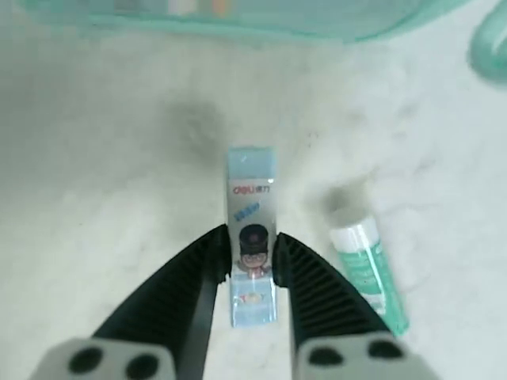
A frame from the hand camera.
[INFO] width across the eraser at (251, 191): 1.7 centimeters.
[INFO] true length of the eraser at (251, 191): 6.9 centimeters.
[INFO] direct distance the eraser at (251, 191)–the pouch at (238, 16): 7.2 centimeters.
